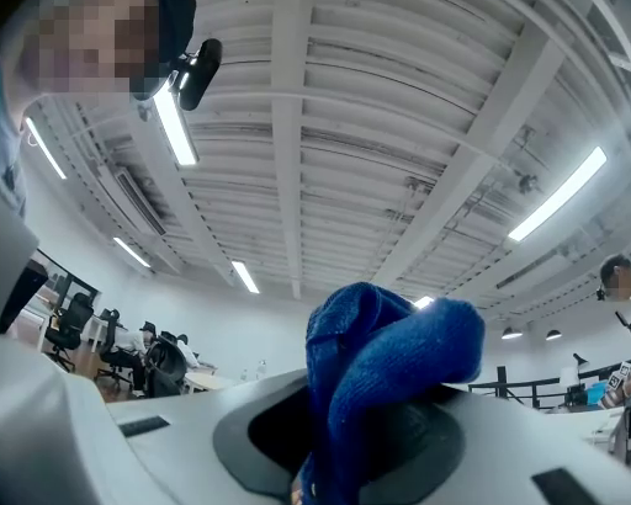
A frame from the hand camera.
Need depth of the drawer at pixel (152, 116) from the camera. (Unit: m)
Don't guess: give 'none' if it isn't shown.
none
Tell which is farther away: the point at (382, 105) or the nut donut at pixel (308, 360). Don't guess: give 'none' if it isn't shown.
none
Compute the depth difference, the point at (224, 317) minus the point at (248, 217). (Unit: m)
0.94m
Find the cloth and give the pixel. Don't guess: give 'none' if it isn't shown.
(383, 360)
